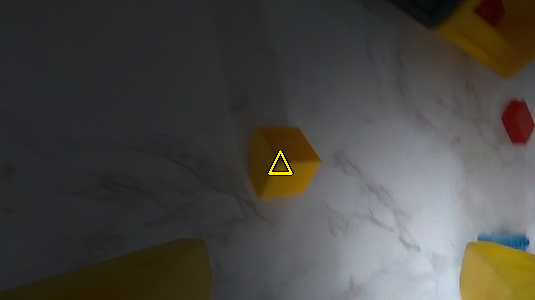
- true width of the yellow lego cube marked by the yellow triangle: 4.2 cm
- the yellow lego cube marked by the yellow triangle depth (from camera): 23.9 cm
